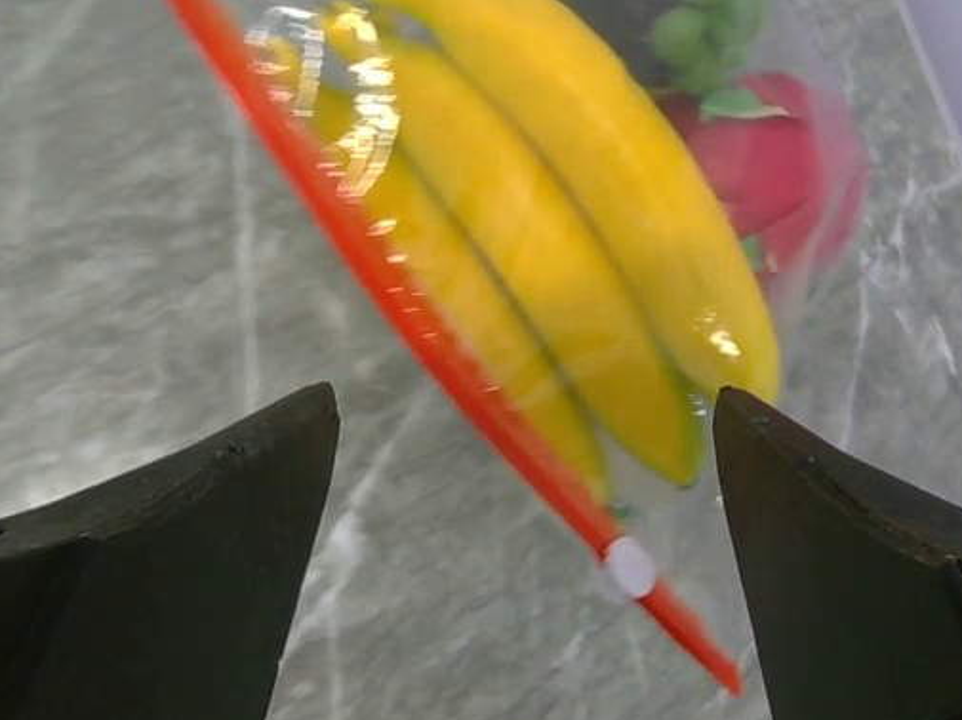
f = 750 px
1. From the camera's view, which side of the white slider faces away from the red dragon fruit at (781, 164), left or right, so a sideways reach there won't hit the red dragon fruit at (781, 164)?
left
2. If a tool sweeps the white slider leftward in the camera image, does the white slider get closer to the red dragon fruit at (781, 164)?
no
